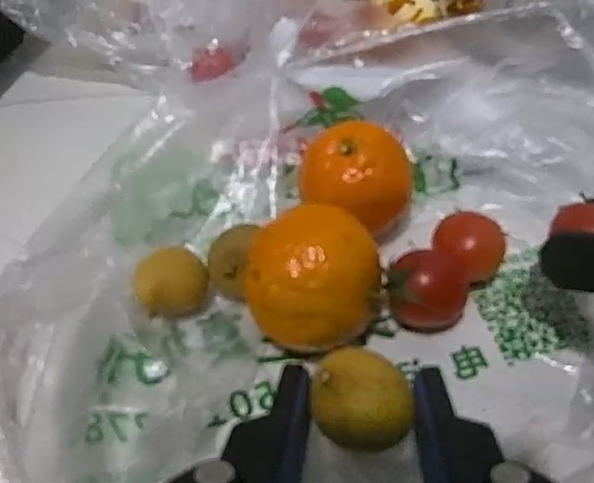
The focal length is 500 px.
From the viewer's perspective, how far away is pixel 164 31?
281mm

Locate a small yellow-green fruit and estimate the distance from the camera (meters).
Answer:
(362,398), 0.108 meters

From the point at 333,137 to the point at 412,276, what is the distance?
0.06 meters

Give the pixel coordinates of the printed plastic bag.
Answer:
(215, 303)

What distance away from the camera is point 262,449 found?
0.297 feet

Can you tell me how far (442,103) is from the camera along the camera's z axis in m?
0.21

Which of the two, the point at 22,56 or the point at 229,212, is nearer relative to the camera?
the point at 229,212

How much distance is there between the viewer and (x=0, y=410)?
13.4 centimetres

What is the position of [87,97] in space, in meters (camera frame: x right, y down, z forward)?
(-0.148, -0.100, 0.315)

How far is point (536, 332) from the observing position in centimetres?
16.3

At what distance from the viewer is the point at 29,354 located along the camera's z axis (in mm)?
150

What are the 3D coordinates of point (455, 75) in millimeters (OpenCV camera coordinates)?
(68, -74, 204)

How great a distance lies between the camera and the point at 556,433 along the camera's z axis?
134mm

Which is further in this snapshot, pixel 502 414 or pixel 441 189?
pixel 441 189

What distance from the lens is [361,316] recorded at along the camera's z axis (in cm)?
14.4

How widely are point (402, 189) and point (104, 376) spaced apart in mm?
126

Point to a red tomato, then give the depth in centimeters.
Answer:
(584, 219), 13.9 centimeters

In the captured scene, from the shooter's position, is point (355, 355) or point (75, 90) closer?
point (355, 355)

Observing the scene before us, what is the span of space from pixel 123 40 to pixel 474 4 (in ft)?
0.80

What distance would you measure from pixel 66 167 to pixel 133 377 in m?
0.15
